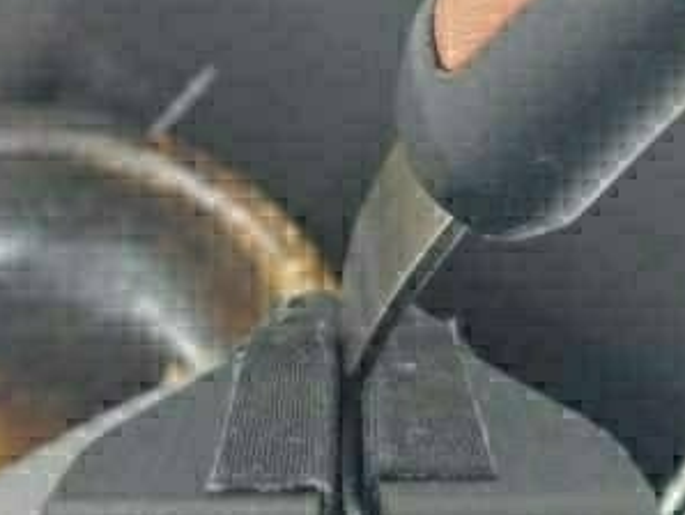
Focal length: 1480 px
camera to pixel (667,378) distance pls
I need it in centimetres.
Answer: 35.1
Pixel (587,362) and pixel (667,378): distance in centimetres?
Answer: 2.0
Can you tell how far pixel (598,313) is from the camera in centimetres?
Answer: 35.7
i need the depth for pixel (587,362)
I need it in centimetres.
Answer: 35.3
